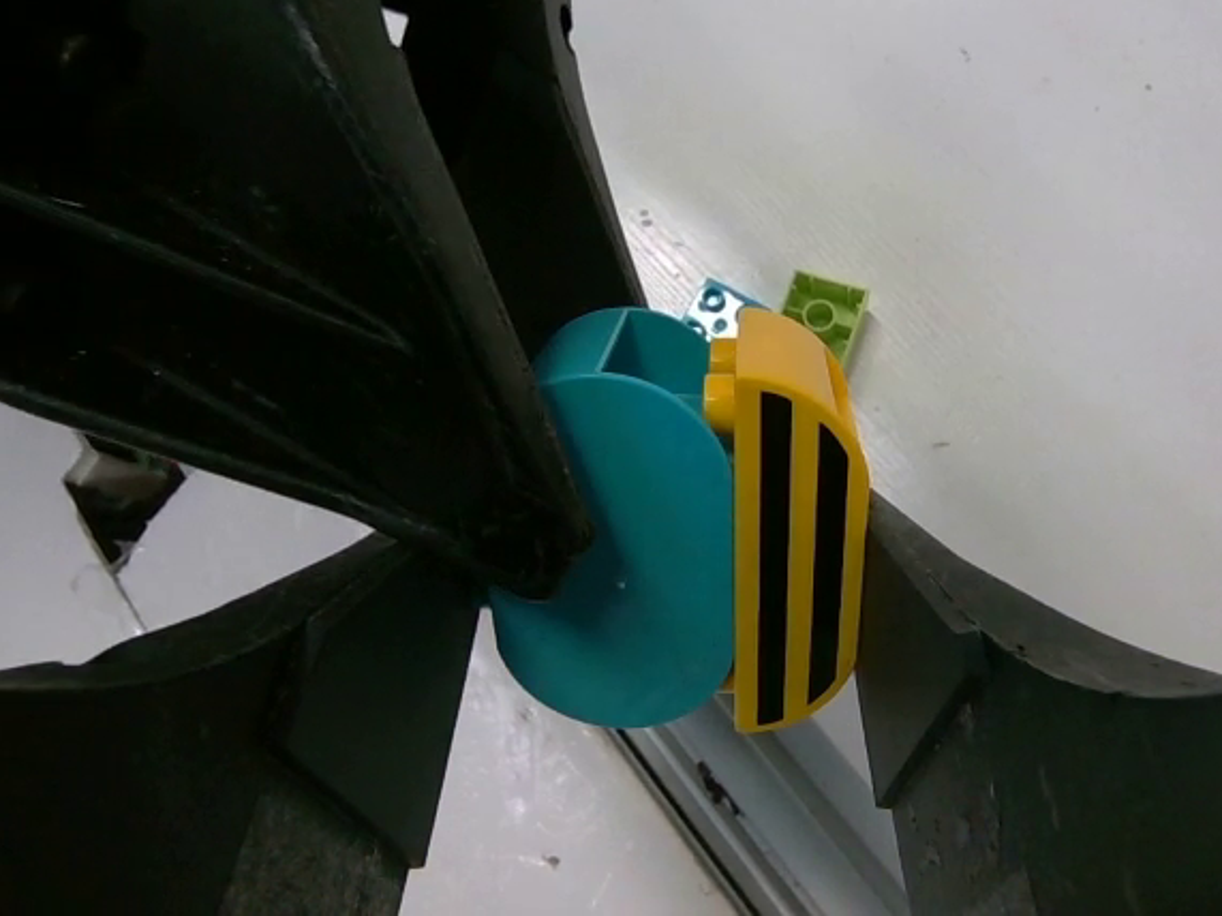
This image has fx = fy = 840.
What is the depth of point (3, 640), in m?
0.393
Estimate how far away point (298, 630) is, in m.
0.082
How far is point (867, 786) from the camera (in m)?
0.315
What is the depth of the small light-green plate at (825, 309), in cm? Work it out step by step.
Real size ≈ 3.3 cm
Edges: (784, 305), (860, 328)
Size in pixels = √((860 − 784)² + (328 − 305)²) = 79 px
Distance = focal length × real size ÷ size in pixels = 840 × 3.3 ÷ 79 = 35.1 cm
